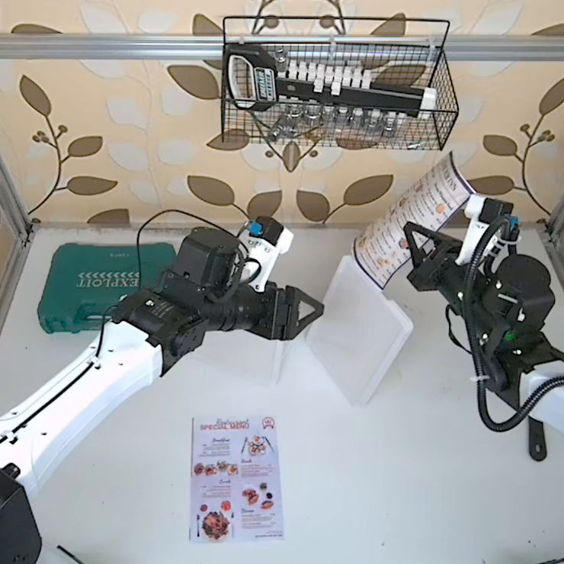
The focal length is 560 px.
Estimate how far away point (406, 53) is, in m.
0.920
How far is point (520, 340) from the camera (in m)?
0.669
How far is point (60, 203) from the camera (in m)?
1.219
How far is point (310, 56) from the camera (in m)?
0.930
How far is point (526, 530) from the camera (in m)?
0.830
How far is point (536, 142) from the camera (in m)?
1.087
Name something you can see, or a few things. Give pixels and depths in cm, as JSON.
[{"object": "black tool in basket", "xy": [254, 81], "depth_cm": 86.9}, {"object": "pink special menu sheet", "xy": [235, 480], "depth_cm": 88.1}]
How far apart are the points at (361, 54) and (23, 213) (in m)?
0.784
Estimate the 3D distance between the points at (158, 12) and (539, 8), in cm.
60.7
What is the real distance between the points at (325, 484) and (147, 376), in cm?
45.0
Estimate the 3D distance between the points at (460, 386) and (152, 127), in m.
0.737
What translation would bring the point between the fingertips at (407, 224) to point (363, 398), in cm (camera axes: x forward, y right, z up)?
13.5, -3.6, -27.5
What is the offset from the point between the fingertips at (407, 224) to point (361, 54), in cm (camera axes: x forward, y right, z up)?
12.7, -4.1, 29.3
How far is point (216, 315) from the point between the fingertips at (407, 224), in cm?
32.4
